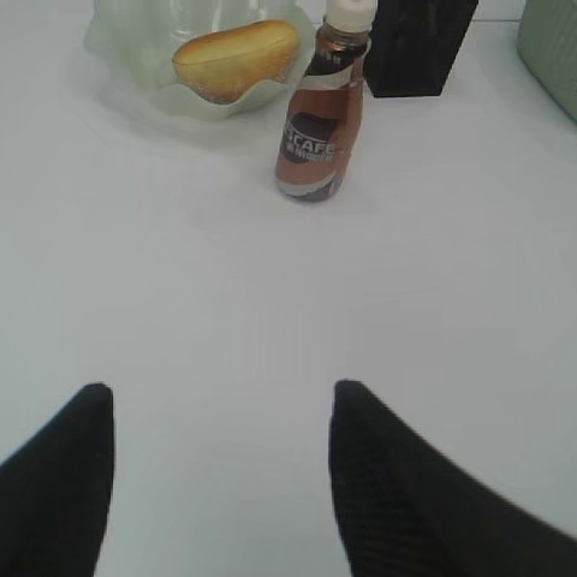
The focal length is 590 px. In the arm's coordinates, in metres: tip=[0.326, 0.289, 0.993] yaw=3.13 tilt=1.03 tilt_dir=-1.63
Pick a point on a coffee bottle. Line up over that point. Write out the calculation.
Coffee bottle: pixel (325, 107)
Going straight down, the gripper lands: below the picture
Gap right in the picture ≈ 0.089 m
Gap up in the picture ≈ 0.308 m
Picture right, in the arm's axes = (cos(yaw), sin(yaw)) = (cos(3.13), sin(3.13)) = (-1.000, 0.012)
Picture up, in the arm's axes = (-sin(yaw), cos(yaw)) = (-0.012, -1.000)
Move = gap right × picture right + gap up × picture up = 0.089 × (-1.000, 0.012) + 0.308 × (-0.012, -1.000) = (-0.093, -0.307) m
Target = tip + move = (0.326, 0.289) + (-0.093, -0.307) = (0.233, -0.018) m
Length of the move = √((-0.093)² + (-0.307)²) = 0.321 m
Lined up before the move (within 0.02 m)? 0.321 ≥ 0.02, so no
